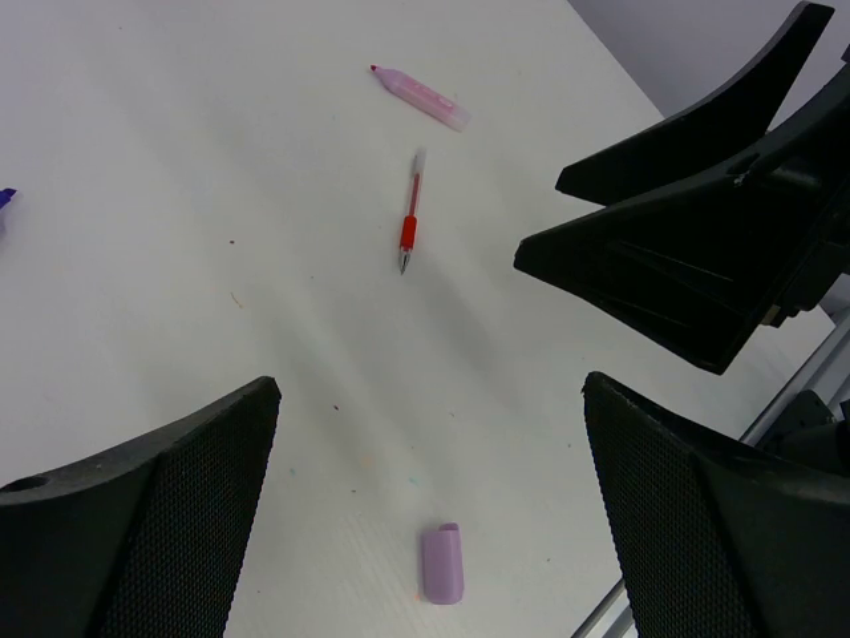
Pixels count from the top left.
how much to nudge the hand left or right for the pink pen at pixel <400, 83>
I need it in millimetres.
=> Left: 28 mm.
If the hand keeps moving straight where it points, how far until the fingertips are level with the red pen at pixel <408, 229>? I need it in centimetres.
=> 24.0 cm.
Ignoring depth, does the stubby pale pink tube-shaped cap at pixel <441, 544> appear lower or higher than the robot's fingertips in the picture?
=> Lower.
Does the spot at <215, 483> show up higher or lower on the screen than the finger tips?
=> Lower.
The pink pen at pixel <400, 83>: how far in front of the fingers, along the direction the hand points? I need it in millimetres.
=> 401 mm.
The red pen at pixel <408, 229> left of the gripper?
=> Yes.
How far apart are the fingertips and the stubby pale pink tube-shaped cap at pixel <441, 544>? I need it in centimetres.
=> 20.0 cm.
